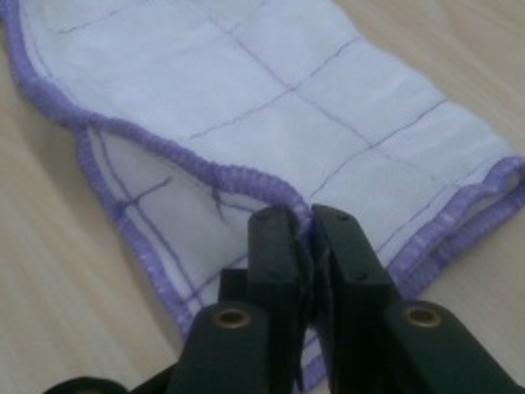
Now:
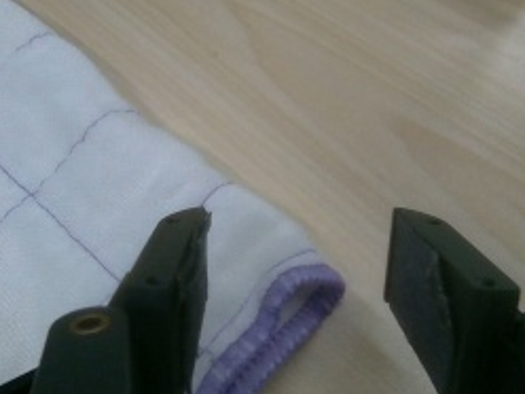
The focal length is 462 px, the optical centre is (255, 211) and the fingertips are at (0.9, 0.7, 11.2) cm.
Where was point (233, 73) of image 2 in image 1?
[435, 37]
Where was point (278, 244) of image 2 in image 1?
[492, 145]
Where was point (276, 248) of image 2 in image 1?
[491, 147]
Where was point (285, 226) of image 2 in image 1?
[494, 136]
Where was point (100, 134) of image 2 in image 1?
[353, 51]
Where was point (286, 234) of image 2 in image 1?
[496, 140]
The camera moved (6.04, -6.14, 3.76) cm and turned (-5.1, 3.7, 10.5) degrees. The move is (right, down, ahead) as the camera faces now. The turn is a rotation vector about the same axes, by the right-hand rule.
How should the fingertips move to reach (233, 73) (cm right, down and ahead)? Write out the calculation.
Same point in image 1: (435, 37)
Lens distortion: small
Corrected for the turn = (435, 37) rotated by (5.1, -3.7, -10.5) degrees = (369, -36)
Parallax in x = 369 - 233 = 136 px
Pixels from centre = 369 - 255 = 114 px
Depth = (focal length * move right - pixels from centre * move ahead) / parallax = (462 * 6.04 - 114 * 3.76) / 136 = (2790.48 - 428.64) / 136 = 2361.84 / 136 = 17.4 cm
Right of the camera = (x - centre x) * depth / focal length = (233 - 255) * 17.4 / 462 = -0.8 cm
Down from the camera = (y - centre y) * depth / focal length = (73 - 211) * 17.4 / 462 = -5.2 cm
From the fingertips = (right, down, depth) - fingertips = (-0.8, -5.2, 17.4) - (0.9, 0.7, 11.2) = (-1.7, -5.9, 6.2) cm
Would the fingertips close on that exact spot? no
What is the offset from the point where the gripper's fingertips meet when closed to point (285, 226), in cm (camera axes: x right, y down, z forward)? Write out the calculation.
Same point in image 1: (494, 136)
Lens distortion: small
Corrected for the turn = (494, 136) rotated by (5.1, -3.7, -10.5) degrees = (441, 56)
Parallax in y = 56 - 226 = -170 px
Pixels from centre = 56 - 211 = -155 px
Depth = (focal length * move down - pixels from centre * move ahead) / parallax = (462 * (-6.14) - (-155) * 3.76) / (-170) = (-2836.68 - (-582.8)) / (-170) = -2253.88 / (-170) = 13.3 cm
Right of the camera = (x - centre x) * depth / focal length = (285 - 255) * 13.3 / 462 = 0.9 cm
Down from the camera = (y - centre y) * depth / focal length = (226 - 211) * 13.3 / 462 = 0.4 cm
From the fingertips = (right, down, depth) - fingertips = (0.9, 0.4, 13.3) - (0.9, 0.7, 11.2) = (0.0, -0.3, 2.1) cm
Would the fingertips close on that exact spot? no
